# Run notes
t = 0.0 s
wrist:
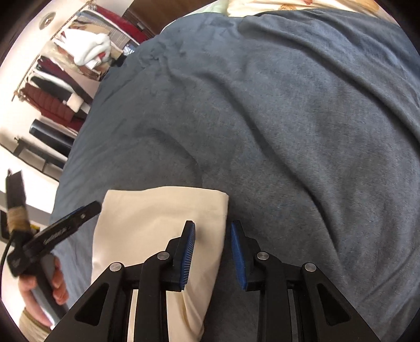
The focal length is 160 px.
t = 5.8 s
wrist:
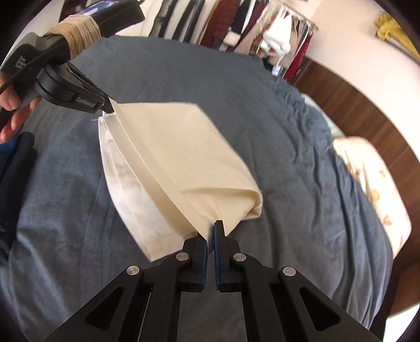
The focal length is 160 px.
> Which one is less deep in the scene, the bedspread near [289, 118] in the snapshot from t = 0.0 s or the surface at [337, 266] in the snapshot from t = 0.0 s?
The surface at [337, 266] in the snapshot from t = 0.0 s
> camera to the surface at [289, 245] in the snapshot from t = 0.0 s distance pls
3.7 inches
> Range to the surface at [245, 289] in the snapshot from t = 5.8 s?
2.4 inches
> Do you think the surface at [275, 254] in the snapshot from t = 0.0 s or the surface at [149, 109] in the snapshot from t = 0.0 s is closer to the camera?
The surface at [275, 254] in the snapshot from t = 0.0 s
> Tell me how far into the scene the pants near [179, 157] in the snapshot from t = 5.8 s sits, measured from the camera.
6.9 inches
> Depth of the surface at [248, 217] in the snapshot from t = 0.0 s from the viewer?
4.6 inches
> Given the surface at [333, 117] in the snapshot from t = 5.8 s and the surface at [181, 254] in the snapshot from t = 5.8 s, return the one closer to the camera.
The surface at [181, 254] in the snapshot from t = 5.8 s
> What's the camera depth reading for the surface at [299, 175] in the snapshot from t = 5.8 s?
14.4 inches
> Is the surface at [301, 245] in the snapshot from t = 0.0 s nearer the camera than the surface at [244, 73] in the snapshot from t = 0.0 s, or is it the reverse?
The surface at [301, 245] in the snapshot from t = 0.0 s
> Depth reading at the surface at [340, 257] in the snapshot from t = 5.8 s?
9.9 inches
